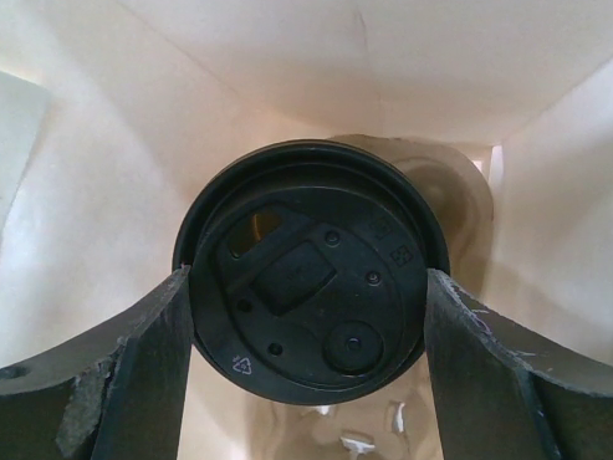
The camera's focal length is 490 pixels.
checking depth order, the clasped takeout coffee at (311, 235) or the point at (568, 425) nearer the camera? Answer: The point at (568, 425)
Which one is closer up, the point at (397, 203) or the point at (126, 364)? Answer: The point at (126, 364)
need distance the point at (226, 367) to the point at (525, 391) Answer: 100 mm
which of the point at (525, 391) and the point at (460, 291) does the camera see from farther away Answer: The point at (460, 291)
At what distance from the camera does the point at (226, 367) appear? Answer: 152 mm
distance camera the point at (609, 388) Answer: 64 mm
